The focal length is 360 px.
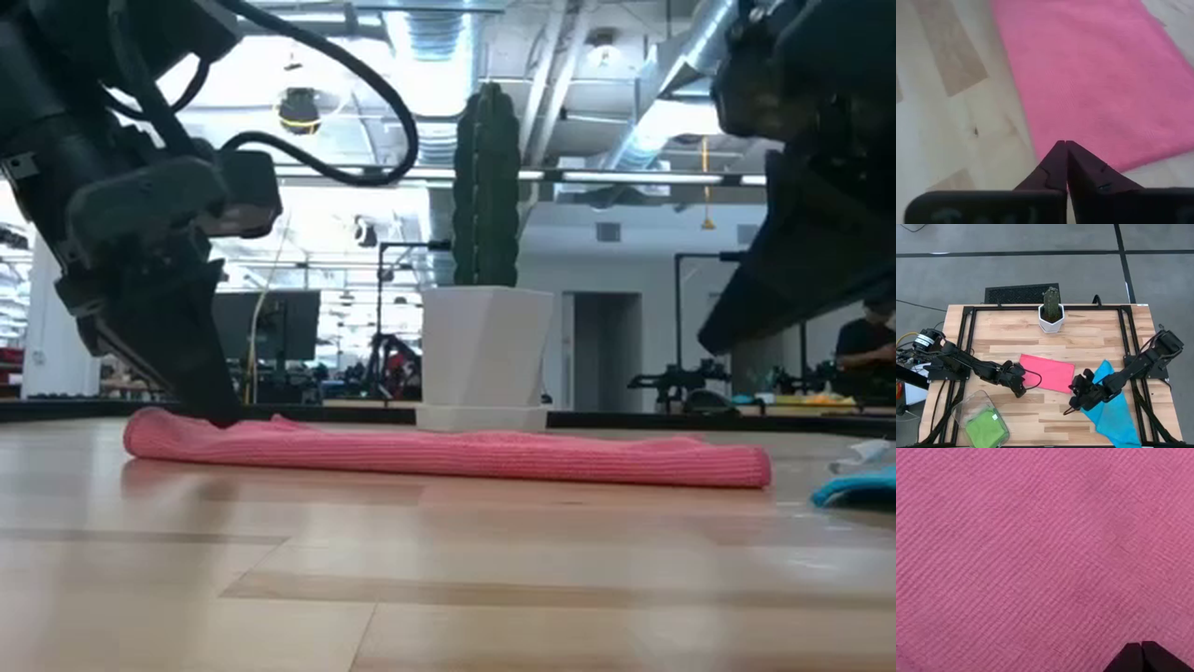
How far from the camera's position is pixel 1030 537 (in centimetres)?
12.8

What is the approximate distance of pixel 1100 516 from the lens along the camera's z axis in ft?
0.429

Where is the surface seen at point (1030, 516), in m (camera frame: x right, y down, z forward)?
(-0.004, -0.015, 0.131)

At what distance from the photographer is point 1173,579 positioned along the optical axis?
12.3 cm

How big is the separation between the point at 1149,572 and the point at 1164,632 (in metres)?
0.022

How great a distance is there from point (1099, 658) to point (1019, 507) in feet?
0.194

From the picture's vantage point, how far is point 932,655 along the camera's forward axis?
11.6 centimetres

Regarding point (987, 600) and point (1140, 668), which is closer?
point (1140, 668)

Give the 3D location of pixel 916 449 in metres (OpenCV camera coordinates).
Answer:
(-0.044, -0.038, 0.138)

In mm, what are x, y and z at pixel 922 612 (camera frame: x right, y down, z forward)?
(-38, 17, 120)

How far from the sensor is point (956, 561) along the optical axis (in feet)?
0.413

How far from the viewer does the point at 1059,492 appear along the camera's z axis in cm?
13.3

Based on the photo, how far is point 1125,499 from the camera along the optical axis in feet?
0.435

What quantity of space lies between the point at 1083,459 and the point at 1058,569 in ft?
0.144

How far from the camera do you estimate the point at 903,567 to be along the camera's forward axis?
0.125 m

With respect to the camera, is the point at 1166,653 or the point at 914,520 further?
the point at 914,520

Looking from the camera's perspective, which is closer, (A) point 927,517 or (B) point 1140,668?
(B) point 1140,668

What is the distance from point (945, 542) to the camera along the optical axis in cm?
12.8

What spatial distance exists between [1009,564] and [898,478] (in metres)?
0.048

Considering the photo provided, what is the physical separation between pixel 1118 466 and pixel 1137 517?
0.022 metres

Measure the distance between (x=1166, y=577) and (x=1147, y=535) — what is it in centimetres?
1.7
